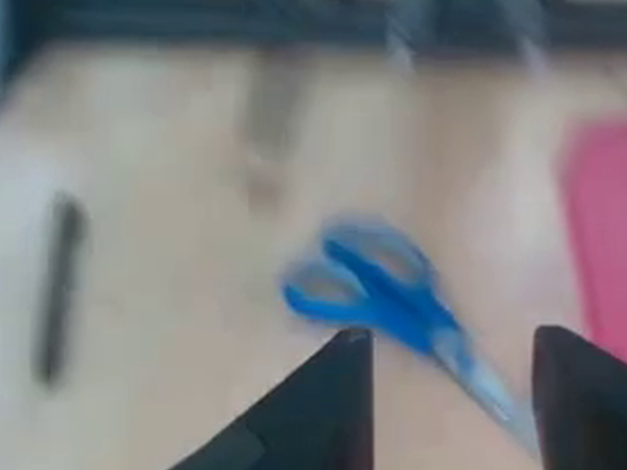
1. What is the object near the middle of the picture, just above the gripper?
A pair of scissors.
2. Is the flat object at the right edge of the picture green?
No, it's pink.
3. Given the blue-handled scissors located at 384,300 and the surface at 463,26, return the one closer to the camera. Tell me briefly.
The nearer one is the blue-handled scissors located at 384,300.
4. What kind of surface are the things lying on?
A pale, light beige surface.
